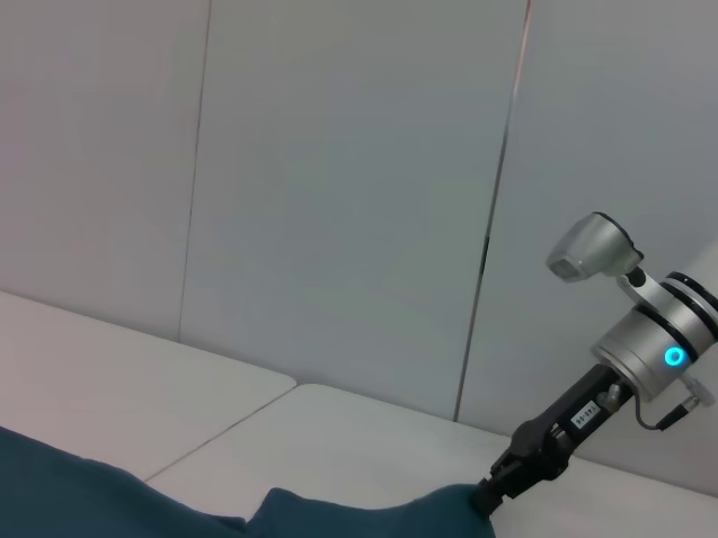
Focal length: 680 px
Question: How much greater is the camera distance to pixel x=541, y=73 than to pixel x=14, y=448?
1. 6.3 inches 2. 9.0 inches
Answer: 1. 6.3 inches

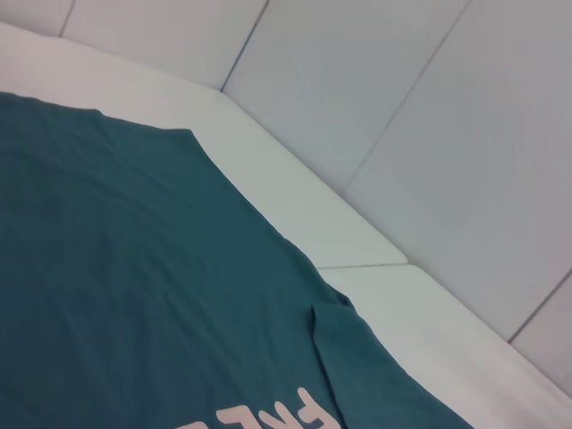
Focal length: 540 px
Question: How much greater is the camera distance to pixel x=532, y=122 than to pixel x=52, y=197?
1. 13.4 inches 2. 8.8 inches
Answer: 1. 13.4 inches

